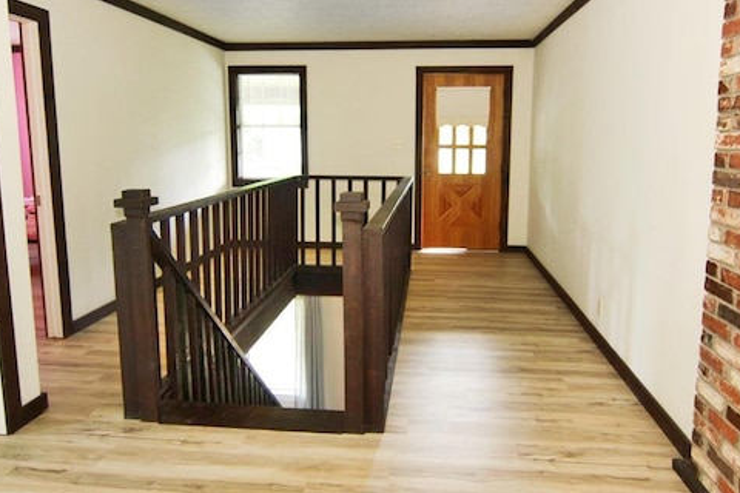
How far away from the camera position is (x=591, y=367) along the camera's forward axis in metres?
3.23

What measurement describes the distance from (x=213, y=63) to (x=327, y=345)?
3316mm

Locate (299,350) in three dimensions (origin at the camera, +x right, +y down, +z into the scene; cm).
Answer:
(-72, 106, 569)

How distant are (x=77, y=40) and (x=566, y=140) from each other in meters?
3.73

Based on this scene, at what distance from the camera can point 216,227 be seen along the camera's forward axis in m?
3.37

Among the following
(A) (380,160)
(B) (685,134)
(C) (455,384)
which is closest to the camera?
(B) (685,134)

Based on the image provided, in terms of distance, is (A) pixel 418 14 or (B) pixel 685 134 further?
(A) pixel 418 14

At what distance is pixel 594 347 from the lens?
11.5ft

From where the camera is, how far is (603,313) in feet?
11.3

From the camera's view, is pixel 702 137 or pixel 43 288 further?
pixel 43 288

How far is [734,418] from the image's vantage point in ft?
6.05

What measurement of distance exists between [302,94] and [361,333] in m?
4.49

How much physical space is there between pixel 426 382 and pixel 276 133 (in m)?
4.33

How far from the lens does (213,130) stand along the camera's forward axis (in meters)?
6.07

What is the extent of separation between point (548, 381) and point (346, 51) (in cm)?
446

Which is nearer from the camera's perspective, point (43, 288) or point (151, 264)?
point (151, 264)

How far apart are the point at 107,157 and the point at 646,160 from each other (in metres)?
3.62

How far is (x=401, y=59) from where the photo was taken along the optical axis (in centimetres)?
609

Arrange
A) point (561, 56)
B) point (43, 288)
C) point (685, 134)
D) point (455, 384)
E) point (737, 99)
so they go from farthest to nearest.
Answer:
point (561, 56), point (43, 288), point (455, 384), point (685, 134), point (737, 99)

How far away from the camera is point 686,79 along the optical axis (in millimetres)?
2265

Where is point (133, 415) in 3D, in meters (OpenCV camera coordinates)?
(-1.10, 0.78, 2.60)

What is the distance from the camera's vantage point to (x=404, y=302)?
4450mm

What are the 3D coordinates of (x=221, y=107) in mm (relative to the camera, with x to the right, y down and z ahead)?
(-1717, -1613, 6277)
